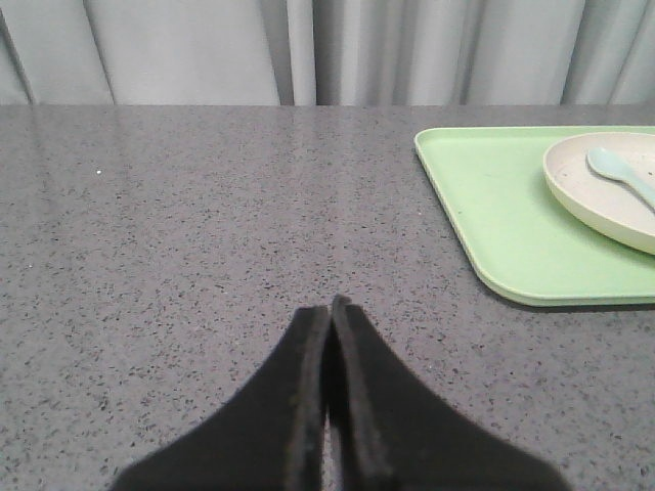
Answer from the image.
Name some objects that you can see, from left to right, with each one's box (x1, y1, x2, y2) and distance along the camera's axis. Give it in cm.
green tray: [414, 126, 655, 306]; 37.1 cm
white plate: [543, 132, 655, 254]; 41.4 cm
light blue spoon: [586, 147, 655, 211]; 47.0 cm

